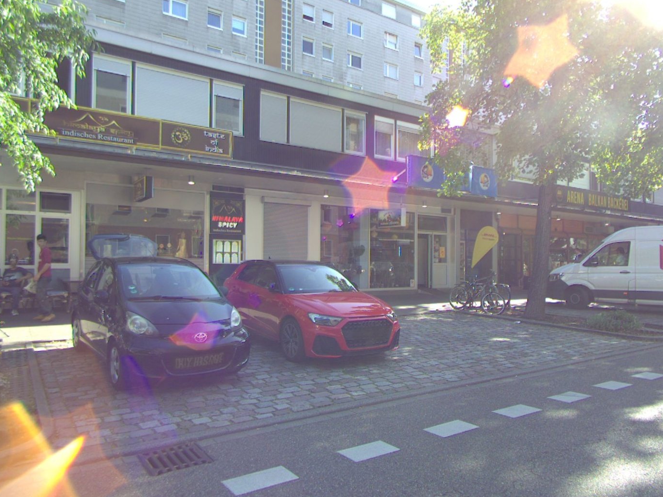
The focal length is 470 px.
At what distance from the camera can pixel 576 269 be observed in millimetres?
15238

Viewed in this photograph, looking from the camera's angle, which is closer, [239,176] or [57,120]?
[57,120]

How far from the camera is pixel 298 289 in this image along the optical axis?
7302 mm

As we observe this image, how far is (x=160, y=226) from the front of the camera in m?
18.1

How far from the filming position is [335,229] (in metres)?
26.4

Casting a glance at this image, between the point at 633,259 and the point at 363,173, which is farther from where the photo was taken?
the point at 363,173

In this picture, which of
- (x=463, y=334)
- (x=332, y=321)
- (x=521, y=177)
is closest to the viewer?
(x=332, y=321)

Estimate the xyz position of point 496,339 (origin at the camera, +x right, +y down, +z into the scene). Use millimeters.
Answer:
(3023, 1614, 8893)

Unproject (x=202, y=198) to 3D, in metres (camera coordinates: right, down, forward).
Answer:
(-3.85, -1.43, 13.88)

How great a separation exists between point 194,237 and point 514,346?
9.28m

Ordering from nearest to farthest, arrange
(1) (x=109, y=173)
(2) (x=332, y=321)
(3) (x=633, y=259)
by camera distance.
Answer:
(2) (x=332, y=321)
(1) (x=109, y=173)
(3) (x=633, y=259)

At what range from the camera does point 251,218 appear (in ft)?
48.6

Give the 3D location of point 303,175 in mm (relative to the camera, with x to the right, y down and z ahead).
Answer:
(-801, -2001, 13544)

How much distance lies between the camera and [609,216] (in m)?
25.8

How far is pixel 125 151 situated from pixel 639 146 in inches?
730

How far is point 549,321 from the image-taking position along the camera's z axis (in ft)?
36.4

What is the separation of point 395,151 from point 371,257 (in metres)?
4.29

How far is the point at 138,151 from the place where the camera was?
35.5 ft

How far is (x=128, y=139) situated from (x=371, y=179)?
30.4 feet

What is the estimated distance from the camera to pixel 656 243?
14.3m

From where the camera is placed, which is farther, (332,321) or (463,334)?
(463,334)

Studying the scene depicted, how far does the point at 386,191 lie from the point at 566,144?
6.48 metres

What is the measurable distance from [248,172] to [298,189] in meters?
3.35
